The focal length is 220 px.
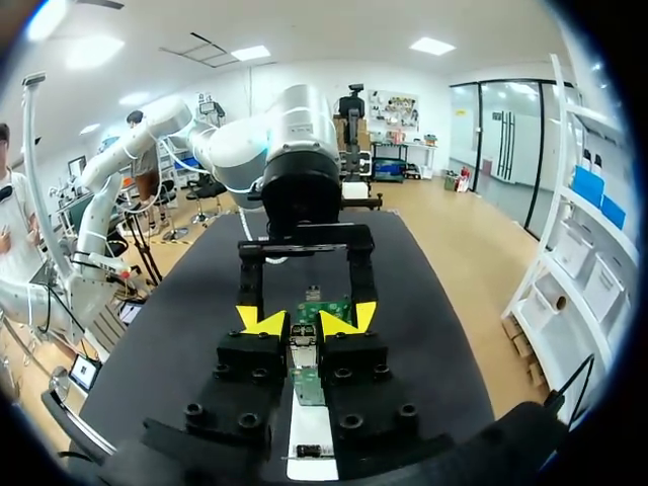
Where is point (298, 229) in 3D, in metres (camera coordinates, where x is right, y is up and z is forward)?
(-0.012, 0.007, 0.204)

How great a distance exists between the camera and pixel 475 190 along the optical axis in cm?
321.2

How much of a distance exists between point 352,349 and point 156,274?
1788 mm

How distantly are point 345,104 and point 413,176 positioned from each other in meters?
2.475

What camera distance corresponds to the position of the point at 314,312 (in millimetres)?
209

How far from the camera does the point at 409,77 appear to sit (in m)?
3.055

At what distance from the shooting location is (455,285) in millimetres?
1347

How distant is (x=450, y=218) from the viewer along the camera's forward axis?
2.291 meters

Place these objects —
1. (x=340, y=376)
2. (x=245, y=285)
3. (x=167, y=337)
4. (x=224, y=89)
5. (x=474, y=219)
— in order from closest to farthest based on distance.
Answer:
(x=340, y=376) < (x=245, y=285) < (x=167, y=337) < (x=474, y=219) < (x=224, y=89)

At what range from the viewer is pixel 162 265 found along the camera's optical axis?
5.962 ft

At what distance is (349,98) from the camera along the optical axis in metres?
1.928

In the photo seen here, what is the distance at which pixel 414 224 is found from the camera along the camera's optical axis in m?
2.213

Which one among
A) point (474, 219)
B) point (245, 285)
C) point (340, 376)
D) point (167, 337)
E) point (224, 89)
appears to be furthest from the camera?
point (224, 89)

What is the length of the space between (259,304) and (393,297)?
30.4cm

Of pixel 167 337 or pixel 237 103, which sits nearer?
pixel 167 337

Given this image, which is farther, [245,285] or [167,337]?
[167,337]

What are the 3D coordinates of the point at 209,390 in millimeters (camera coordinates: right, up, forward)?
(-41, -62, 62)

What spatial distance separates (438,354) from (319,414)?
20.8cm

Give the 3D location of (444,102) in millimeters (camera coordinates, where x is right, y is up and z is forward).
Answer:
(2837, 2827, 3195)

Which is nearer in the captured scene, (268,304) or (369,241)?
(369,241)

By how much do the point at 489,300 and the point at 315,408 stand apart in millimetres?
1642

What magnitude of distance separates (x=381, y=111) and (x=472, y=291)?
361.0cm

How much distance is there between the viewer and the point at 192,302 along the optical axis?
403mm
